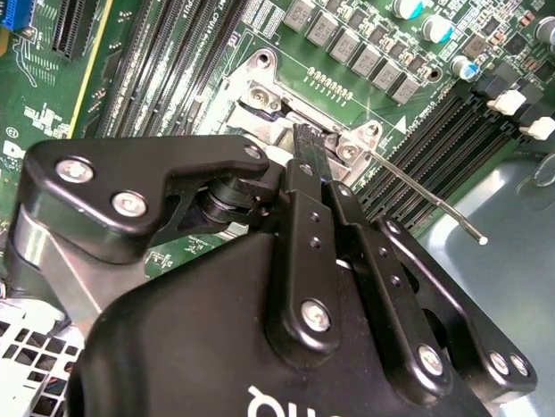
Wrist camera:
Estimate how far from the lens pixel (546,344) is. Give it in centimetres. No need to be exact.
12 centimetres
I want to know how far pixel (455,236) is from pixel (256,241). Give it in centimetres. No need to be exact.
14 centimetres
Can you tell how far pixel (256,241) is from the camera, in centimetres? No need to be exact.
9 centimetres
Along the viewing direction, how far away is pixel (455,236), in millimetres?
183 millimetres
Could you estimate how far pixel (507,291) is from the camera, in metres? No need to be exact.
0.15 metres
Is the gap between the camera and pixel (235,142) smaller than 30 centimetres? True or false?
True
